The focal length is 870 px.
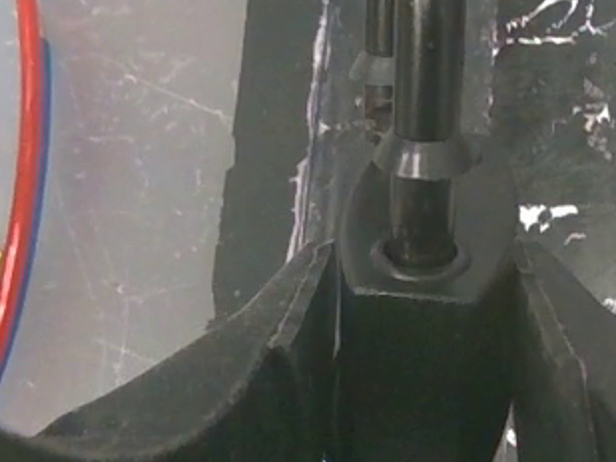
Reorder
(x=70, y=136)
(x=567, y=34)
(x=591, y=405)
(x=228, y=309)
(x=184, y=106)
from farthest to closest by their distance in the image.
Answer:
(x=70, y=136) → (x=184, y=106) → (x=228, y=309) → (x=567, y=34) → (x=591, y=405)

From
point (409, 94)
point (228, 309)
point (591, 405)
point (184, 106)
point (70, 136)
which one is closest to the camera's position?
point (591, 405)

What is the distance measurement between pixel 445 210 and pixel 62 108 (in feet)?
1.657

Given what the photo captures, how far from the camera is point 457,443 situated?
117mm

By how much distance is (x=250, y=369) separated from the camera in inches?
3.59

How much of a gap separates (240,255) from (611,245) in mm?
199

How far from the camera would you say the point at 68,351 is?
536mm

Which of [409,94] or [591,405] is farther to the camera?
[409,94]

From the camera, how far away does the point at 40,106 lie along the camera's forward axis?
1.882 ft

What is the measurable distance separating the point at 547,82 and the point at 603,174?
5.1 centimetres

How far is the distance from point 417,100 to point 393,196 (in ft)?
0.042

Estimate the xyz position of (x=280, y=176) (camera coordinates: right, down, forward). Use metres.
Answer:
(-0.013, -0.029, 0.457)

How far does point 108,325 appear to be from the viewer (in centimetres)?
51.9

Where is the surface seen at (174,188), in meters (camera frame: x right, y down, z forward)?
(-0.073, -0.025, 0.504)

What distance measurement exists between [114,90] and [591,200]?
31.6cm

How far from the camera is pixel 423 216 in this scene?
108 mm

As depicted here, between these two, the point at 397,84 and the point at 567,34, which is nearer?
the point at 397,84

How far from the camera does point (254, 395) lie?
8.6 cm

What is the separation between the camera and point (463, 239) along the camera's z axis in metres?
0.115

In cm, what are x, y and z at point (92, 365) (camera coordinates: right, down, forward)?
(-11.9, 7.5, 52.2)

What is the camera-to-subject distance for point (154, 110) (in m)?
0.525

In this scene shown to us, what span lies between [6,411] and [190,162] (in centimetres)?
19.5

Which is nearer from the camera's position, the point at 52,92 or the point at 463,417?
the point at 463,417
